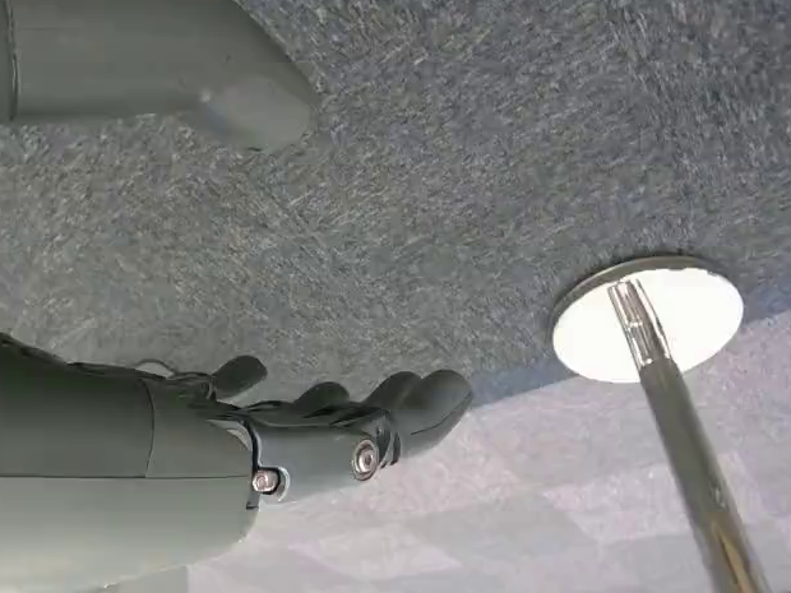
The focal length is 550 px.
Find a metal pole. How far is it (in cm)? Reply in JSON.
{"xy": [672, 389], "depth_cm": 87.1}
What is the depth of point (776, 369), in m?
1.132
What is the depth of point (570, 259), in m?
0.942
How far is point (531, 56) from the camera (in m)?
0.707
